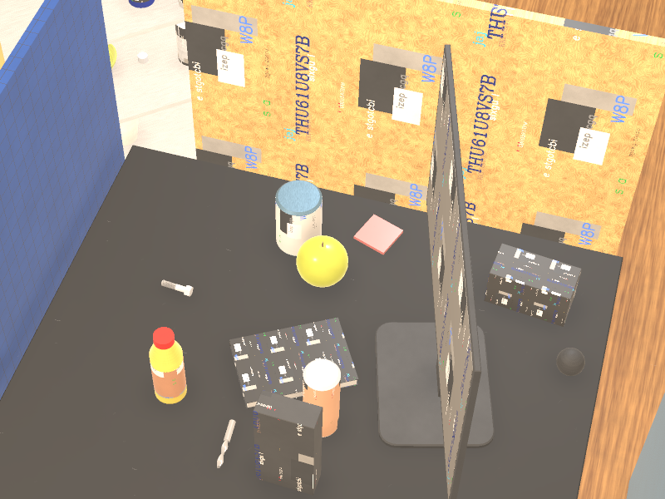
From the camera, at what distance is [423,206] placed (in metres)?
2.676

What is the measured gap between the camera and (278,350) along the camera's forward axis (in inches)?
79.75

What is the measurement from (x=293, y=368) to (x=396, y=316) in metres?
0.194

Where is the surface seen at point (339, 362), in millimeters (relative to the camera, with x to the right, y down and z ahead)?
(11, 170, 2015)

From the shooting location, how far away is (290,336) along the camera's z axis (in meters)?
2.042

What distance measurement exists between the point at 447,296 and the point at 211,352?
1.446 ft

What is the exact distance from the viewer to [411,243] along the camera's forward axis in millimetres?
2183

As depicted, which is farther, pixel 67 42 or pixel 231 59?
pixel 231 59

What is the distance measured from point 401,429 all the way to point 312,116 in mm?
817

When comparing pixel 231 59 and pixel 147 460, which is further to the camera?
pixel 231 59

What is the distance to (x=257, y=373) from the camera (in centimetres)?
199.9

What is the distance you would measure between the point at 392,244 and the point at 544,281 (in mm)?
269

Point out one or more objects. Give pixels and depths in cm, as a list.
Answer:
- bottle [167, 367]: 190.5 cm
- box [532, 284]: 204.3 cm

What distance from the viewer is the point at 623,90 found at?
2.299m

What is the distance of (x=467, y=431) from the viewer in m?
1.600

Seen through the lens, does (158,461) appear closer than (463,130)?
Yes

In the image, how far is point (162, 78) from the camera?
3.039m

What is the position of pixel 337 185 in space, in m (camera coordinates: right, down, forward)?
(0.011, -0.130, 2.699)
